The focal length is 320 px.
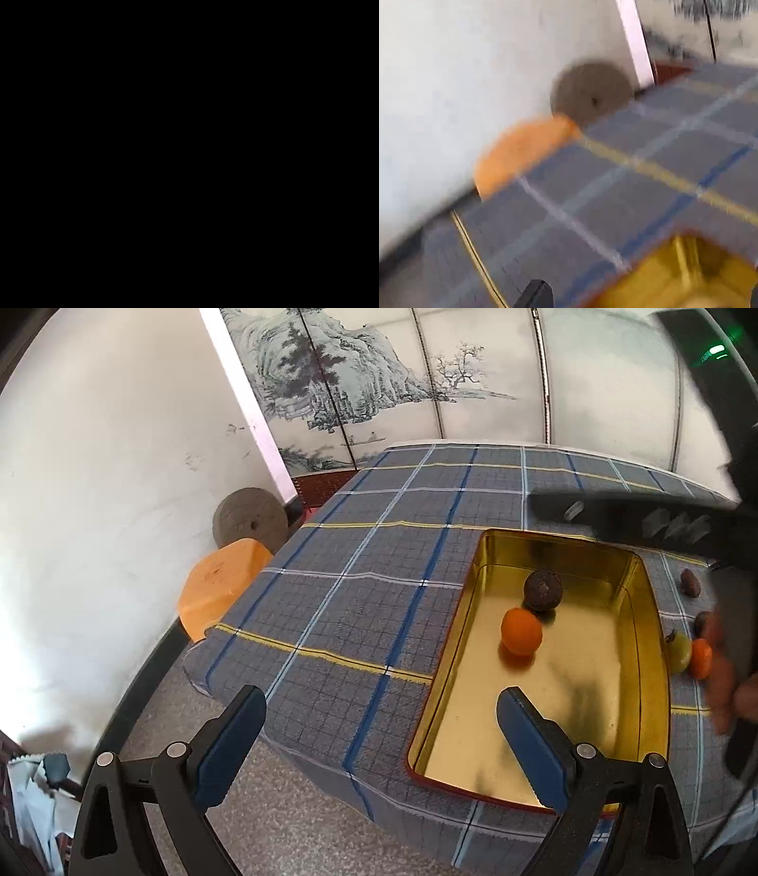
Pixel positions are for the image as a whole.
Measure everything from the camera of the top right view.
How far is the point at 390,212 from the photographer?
1488mm

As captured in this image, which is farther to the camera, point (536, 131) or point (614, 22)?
point (614, 22)

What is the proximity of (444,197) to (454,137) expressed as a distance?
32.3 centimetres

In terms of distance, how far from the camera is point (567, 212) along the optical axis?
341mm

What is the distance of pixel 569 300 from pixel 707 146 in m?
0.24

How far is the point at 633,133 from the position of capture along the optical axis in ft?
1.43

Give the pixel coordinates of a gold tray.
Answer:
(679, 246)

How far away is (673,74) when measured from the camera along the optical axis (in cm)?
162.0

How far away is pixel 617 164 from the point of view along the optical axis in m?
0.39

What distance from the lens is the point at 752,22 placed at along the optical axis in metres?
1.01

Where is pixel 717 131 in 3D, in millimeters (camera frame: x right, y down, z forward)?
(186, -33, 367)

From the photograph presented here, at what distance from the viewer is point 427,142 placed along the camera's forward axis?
148.4cm

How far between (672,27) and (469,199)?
4.526 feet

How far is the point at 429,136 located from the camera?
147.8 cm

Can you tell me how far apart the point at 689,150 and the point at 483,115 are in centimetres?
136.1

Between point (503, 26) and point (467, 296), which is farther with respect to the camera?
point (503, 26)

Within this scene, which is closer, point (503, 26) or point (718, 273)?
point (718, 273)

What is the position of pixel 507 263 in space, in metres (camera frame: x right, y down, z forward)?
(-0.068, 0.110, 0.311)
